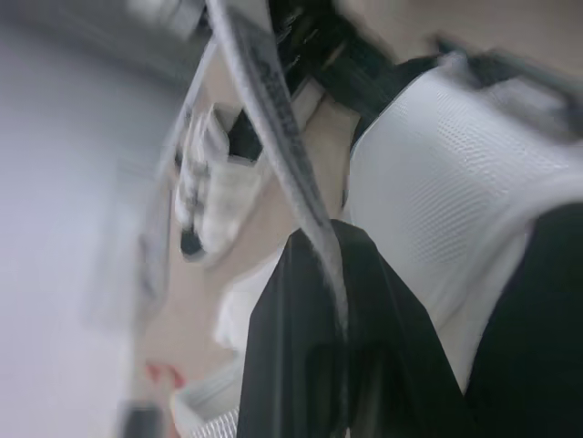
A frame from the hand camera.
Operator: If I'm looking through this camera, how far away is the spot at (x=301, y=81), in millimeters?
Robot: 194
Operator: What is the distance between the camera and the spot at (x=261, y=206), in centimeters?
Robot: 36.0
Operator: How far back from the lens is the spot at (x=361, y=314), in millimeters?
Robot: 62
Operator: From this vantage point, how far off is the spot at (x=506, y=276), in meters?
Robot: 0.085
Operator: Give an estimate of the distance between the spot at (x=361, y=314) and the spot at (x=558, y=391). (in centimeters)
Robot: 4.6
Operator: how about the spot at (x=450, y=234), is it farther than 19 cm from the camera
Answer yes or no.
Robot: no
